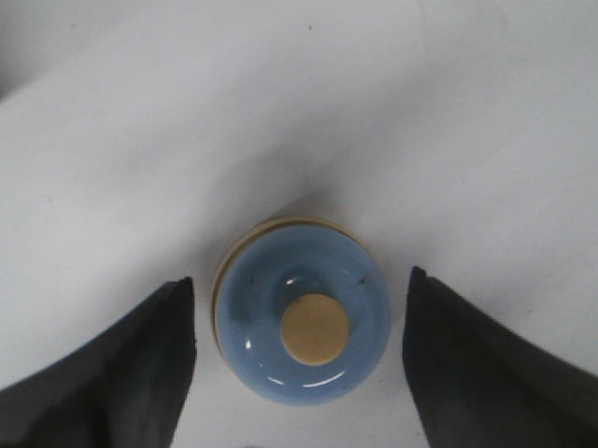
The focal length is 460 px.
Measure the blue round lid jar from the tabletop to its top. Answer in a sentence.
The blue round lid jar rises 4.2 cm from the tabletop.
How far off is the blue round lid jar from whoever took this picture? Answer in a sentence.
The z-distance from the camera to the blue round lid jar is 13.2 cm.
